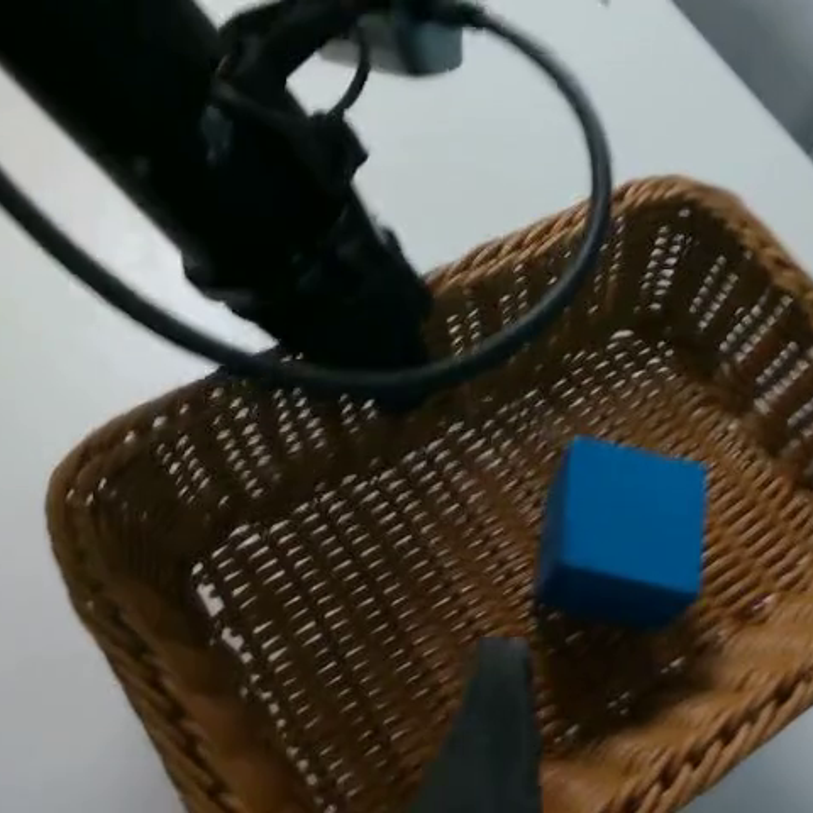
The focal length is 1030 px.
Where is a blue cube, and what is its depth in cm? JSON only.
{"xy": [624, 524], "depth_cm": 35.3}
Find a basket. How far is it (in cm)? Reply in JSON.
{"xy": [288, 566], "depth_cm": 43.6}
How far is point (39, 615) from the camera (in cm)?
45.9
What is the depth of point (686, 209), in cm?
44.6
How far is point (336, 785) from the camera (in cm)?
39.2
